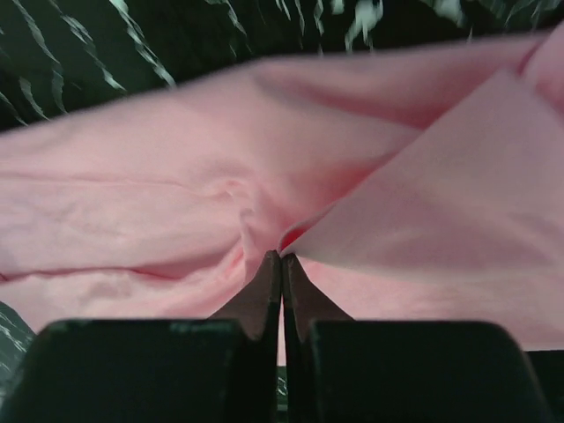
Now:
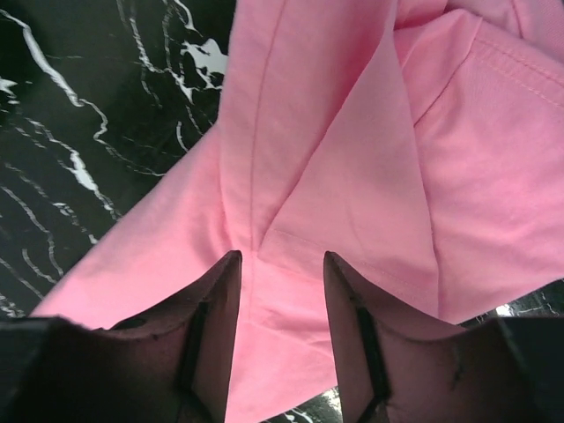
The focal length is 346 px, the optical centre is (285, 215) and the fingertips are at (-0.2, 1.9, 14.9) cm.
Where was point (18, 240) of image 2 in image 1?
[20, 63]
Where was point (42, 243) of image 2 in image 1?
[46, 72]
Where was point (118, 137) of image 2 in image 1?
out of view
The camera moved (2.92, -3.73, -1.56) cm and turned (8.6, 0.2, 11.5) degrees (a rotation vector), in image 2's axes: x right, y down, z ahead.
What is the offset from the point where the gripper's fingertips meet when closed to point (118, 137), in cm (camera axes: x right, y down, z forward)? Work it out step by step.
In image 1: out of view, so can't triangulate
Estimated depth ≈ 21.5 cm
Right of the camera = (x − centre x) × depth / focal length = (118 − 285) × 21.5 / 346 = -10.4 cm
Down from the camera = (y − centre y) × depth / focal length = (137 − 215) × 21.5 / 346 = -4.8 cm
Offset = (right, down, depth) − fingertips = (-10.4, -4.8, 21.5) − (-0.2, 1.9, 14.9) = (-10.2, -6.7, 6.6) cm
Is that point where the fingertips would close? no
